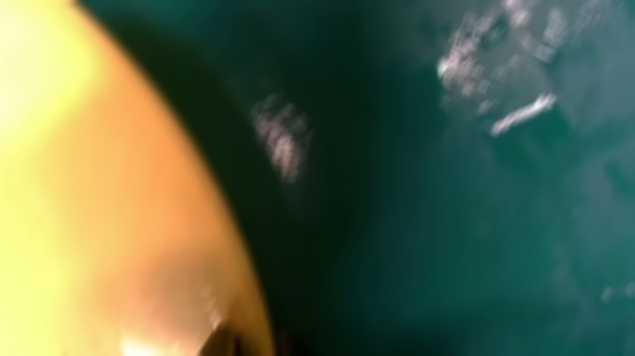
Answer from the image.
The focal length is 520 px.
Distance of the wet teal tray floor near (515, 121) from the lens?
Maybe 8.9 cm.
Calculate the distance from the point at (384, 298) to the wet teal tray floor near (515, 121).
~3.8 cm
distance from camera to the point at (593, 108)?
The point at (593, 108) sits about 8.8 cm away.
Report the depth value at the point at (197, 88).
Around 9.1 cm.
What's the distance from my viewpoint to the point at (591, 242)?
Looks like 9.2 cm.
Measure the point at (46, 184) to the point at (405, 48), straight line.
Close to 7.2 cm.
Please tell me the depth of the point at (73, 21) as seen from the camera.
9.1 cm.
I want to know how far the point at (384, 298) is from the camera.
Looks like 9.6 cm.
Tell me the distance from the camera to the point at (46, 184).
Roughly 9.6 cm.
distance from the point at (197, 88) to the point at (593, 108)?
Somewhere around 6.6 cm.
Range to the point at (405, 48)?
Approximately 8.8 cm.
